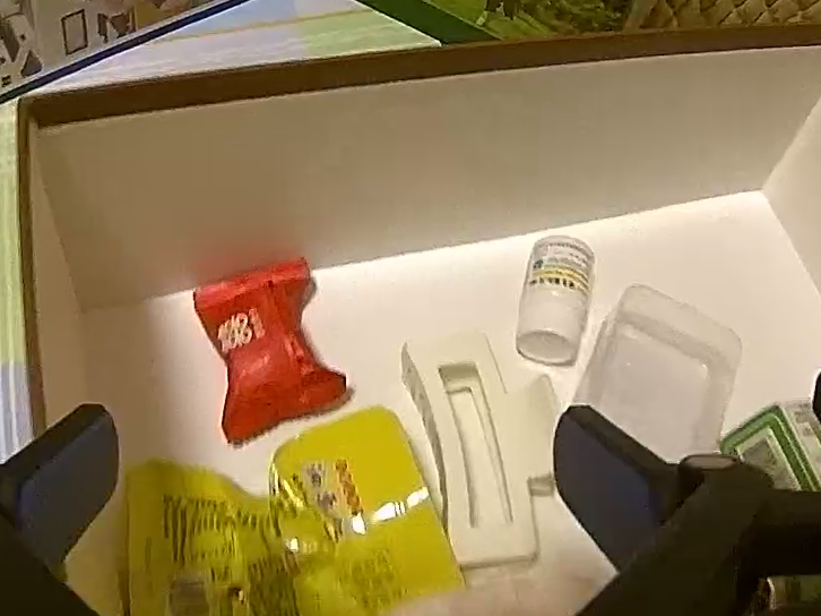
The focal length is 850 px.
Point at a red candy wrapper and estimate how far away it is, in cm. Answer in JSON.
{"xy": [264, 351], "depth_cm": 30.4}
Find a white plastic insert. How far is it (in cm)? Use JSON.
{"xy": [473, 442], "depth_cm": 28.8}
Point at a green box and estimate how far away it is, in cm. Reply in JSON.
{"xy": [789, 442], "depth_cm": 26.8}
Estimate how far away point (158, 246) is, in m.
0.312
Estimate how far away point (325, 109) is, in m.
0.276
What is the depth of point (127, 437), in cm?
30.0
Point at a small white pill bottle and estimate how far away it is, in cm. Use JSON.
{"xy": [554, 297], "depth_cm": 32.8}
